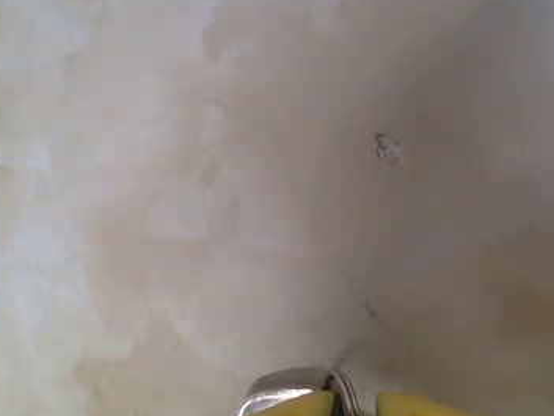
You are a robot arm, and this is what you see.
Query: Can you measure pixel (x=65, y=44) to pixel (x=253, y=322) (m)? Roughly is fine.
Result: Somewhere around 0.07 m.
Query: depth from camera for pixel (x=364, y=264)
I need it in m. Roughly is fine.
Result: Roughly 0.10 m from the viewpoint.
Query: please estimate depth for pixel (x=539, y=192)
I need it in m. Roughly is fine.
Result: Approximately 0.09 m.
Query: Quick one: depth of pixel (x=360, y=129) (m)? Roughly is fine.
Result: I'd estimate 0.10 m.
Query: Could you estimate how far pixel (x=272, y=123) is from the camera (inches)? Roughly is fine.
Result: Estimated at 4 in.
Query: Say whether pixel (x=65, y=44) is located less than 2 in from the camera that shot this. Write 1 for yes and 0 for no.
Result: 0
